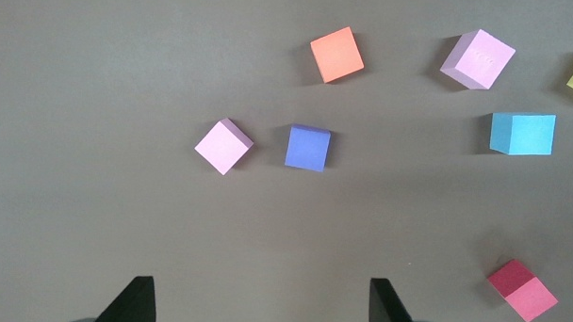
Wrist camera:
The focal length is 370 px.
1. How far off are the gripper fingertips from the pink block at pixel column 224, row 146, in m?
approx. 0.416 meters
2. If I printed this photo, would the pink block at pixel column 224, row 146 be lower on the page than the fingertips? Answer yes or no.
no
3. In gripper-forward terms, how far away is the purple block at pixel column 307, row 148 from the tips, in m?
approx. 0.398 meters
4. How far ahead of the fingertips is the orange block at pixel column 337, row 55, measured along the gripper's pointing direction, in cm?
approx. 37.9 centimeters
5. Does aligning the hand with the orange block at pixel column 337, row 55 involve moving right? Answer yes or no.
yes
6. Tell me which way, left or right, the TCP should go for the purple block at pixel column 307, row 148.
right
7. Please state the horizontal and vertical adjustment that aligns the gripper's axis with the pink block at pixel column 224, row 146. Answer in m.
0.083 meters to the left, then 0.050 meters up
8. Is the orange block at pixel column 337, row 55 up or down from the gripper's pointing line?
up
